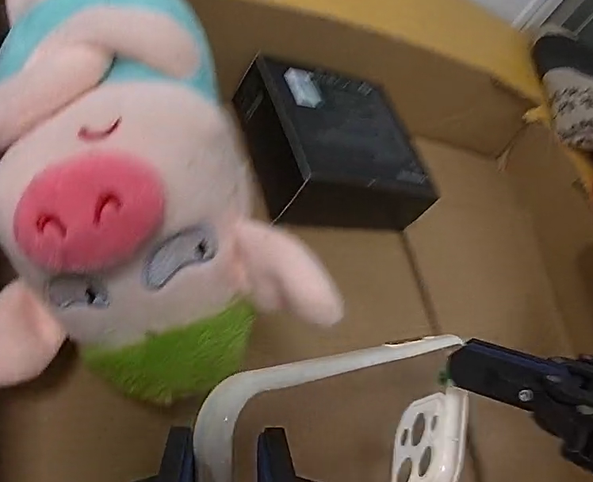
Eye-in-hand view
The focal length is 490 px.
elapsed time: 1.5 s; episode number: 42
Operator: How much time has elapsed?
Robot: The elapsed time is 1.5 s.
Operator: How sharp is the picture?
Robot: Somewhat soft and slightly blurry.
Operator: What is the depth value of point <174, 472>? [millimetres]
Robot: 92
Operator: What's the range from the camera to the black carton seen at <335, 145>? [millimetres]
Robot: 270
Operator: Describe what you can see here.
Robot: A cardboard box holds a pink pig plush lying upside down in view, a black box and a pale phone case with camera cutouts. Black gripper fingers reach in at the bottom and right, around the phone case. Something with a dark and light pattern is partly visible outside the box at the upper right.
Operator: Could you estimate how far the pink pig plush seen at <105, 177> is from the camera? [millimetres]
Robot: 129
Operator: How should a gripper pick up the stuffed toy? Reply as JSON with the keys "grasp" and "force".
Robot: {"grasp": "close around the soft body or head", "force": "gentle to moderate, since it squashes easily"}
